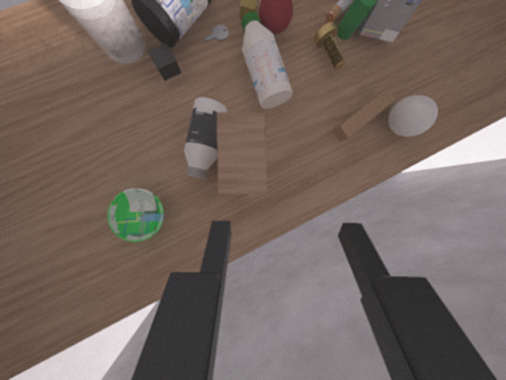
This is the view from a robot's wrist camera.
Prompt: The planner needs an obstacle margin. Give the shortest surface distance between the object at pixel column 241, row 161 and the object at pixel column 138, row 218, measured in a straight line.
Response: 9.8 cm

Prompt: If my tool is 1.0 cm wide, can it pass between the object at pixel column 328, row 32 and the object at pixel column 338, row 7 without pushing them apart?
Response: yes

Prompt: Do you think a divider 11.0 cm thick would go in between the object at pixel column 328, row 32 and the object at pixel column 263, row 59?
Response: no

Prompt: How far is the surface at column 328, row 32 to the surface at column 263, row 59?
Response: 13.3 cm

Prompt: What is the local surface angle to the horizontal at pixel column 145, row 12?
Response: 89 degrees

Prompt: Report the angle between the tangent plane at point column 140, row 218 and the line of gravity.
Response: 90 degrees

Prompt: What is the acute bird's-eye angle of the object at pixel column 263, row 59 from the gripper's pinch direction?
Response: 70 degrees

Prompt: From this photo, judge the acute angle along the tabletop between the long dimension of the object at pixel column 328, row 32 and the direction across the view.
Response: 64 degrees

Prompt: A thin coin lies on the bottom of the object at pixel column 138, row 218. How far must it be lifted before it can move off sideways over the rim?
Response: 1.6 cm

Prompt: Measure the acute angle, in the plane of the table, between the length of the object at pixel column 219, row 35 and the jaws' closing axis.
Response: 30 degrees

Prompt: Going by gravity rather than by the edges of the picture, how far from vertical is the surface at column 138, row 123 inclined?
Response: 90 degrees

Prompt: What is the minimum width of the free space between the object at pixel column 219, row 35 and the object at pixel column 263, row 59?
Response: 2.8 cm

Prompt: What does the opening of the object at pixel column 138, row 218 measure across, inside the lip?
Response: 7.8 cm

